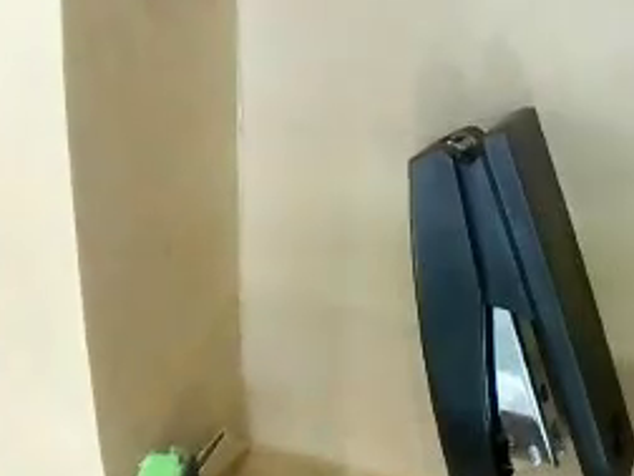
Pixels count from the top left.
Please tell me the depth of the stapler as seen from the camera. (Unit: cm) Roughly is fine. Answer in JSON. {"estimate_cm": 25}
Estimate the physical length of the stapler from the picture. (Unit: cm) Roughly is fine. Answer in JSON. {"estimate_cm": 10}
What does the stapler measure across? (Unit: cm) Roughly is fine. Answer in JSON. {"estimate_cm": 5}
